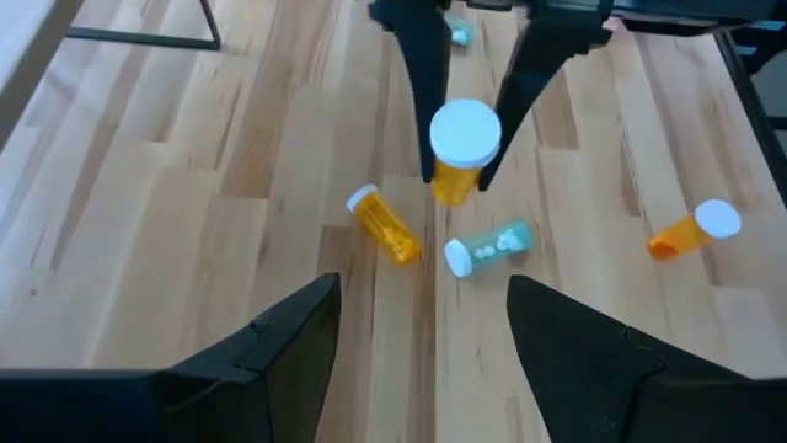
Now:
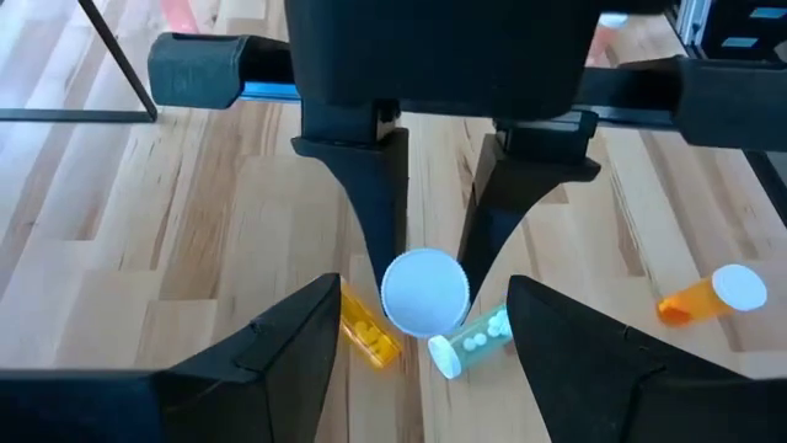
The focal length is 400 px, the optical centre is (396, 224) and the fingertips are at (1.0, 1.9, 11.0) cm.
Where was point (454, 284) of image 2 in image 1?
[491, 131]
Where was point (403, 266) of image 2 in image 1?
[446, 115]
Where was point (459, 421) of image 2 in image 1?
[465, 313]
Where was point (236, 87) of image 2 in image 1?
out of view
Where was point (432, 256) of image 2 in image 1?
[471, 104]
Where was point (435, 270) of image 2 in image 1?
[474, 118]
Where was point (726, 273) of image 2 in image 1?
[708, 207]
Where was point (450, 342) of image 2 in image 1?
[465, 246]
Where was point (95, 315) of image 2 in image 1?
[168, 202]
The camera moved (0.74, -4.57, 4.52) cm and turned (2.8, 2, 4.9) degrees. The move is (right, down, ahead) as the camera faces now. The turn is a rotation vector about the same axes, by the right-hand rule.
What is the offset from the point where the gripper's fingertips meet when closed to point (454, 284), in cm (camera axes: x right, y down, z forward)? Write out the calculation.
In image 1: (491, 131)
Lens distortion: small
Corrected for the turn = (491, 131) rotated by (-2.8, -2, -4.9) degrees = (468, 145)
Shift in y = 145 − 284 = -139 px
Pixels from centre = 145 − 224 = -79 px
Depth = (focal length × move down − pixels from centre × move ahead) / shift = (400 × (-4.57) − (-79) × 4.52) / (-139) = (-1828 − (-357.08)) / (-139) = -1470.92 / (-139) = 10.6 cm
Right of the camera = (x − centre x) × depth / focal length = (454 − 396) × 10.6 / 400 = 1.5 cm
Down from the camera = (y − centre y) × depth / focal length = (284 − 224) × 10.6 / 400 = 1.6 cm
Offset = (right, down, depth) − fingertips = (1.5, 1.6, 10.6) − (1.0, 1.9, 11.0) = (0.5, -0.3, -0.4) cm
Between the fingers? yes
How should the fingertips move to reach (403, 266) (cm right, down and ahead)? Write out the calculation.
In image 1: (446, 115)
Lens distortion: small
Corrected for the turn = (446, 115) rotated by (-2.8, -2, -4.9) degrees = (423, 133)
Shift in y = 133 − 266 = -133 px
Pixels from centre = 133 − 224 = -91 px
Depth = (focal length × move down − pixels from centre × move ahead) / shift = (400 × (-4.57) − (-91) × 4.52) / (-133) = (-1828 − (-411.32)) / (-133) = -1416.68 / (-133) = 10.7 cm
Right of the camera = (x − centre x) × depth / focal length = (403 − 396) × 10.7 / 400 = 0.2 cm
Down from the camera = (y − centre y) × depth / focal length = (266 − 224) × 10.7 / 400 = 1.1 cm
Offset = (right, down, depth) − fingertips = (0.2, 1.1, 10.7) − (1.0, 1.9, 11.0) = (-0.8, -0.8, -0.3) cm
Between the fingers? yes
